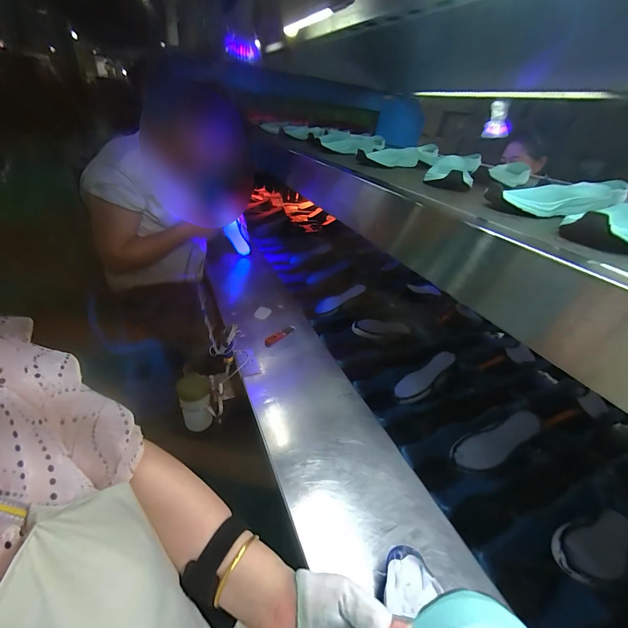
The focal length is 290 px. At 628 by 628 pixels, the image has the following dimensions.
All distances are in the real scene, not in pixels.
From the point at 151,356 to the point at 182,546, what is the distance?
2.910 ft

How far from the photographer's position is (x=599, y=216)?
13.47 inches

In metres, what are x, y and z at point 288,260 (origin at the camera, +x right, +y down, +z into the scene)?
(-0.117, -0.240, 1.319)

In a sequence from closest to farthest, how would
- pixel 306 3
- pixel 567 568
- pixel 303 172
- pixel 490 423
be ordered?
pixel 567 568
pixel 306 3
pixel 490 423
pixel 303 172

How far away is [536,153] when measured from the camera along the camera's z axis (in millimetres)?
1264

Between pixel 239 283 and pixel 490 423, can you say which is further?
pixel 239 283

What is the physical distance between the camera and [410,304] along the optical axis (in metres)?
1.062

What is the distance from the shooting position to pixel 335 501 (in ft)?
1.552

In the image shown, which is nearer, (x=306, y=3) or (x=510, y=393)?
(x=306, y=3)

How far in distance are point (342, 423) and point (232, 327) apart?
0.958 ft

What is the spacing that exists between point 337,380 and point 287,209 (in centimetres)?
149.3

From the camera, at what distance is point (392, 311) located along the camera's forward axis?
1.046 metres

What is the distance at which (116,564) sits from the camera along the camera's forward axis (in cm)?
17.7

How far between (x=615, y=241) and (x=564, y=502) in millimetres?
497

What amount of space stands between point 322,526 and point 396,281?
3.167 feet

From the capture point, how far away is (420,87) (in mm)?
1325

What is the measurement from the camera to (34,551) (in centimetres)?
14.3

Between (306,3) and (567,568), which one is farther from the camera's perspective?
(306,3)

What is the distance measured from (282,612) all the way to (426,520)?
31.6cm

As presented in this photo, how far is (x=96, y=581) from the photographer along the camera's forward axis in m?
0.162

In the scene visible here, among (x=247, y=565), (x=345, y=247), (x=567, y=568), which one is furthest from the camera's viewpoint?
(x=345, y=247)

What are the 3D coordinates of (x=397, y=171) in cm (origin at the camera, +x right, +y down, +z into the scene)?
(21.5, -37.3, 78.5)

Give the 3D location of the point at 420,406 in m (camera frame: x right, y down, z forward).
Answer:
(0.255, 0.223, 0.718)
